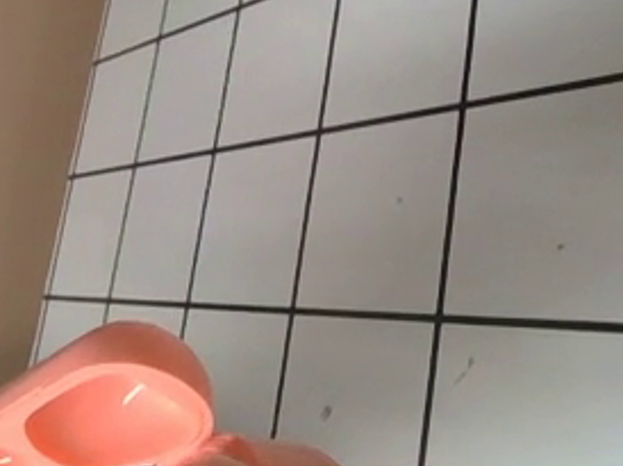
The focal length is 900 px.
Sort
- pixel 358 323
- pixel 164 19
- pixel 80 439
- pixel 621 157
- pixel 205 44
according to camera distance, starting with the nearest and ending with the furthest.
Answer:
pixel 80 439, pixel 621 157, pixel 358 323, pixel 205 44, pixel 164 19

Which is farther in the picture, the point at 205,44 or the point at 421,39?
the point at 205,44

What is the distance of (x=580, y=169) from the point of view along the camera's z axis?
371 mm

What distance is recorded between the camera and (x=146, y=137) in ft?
2.121

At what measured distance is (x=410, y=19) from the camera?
1.526 ft

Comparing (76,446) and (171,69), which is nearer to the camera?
(76,446)

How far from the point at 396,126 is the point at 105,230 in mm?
286

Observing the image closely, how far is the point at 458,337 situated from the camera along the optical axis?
39.7 cm

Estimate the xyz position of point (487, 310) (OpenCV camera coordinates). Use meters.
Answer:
(0.073, 0.032, 0.389)

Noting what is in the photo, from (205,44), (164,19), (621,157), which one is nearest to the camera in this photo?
(621,157)

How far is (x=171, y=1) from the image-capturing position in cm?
66.6

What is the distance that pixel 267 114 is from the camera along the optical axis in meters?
0.541

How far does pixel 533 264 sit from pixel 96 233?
38.7 centimetres

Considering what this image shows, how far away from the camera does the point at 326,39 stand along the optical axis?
515 mm

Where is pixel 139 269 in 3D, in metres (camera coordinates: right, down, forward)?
(-0.118, 0.025, 0.608)

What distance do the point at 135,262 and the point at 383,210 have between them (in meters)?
0.231

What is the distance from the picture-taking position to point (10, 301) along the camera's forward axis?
0.758 meters

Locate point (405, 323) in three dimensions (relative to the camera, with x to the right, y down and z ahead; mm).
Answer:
(42, 41, 421)

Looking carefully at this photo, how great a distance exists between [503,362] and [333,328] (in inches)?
4.08

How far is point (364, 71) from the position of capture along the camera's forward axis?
0.483 m

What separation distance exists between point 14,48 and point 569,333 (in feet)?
1.924

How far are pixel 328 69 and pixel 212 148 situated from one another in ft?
0.357

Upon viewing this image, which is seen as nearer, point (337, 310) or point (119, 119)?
point (337, 310)
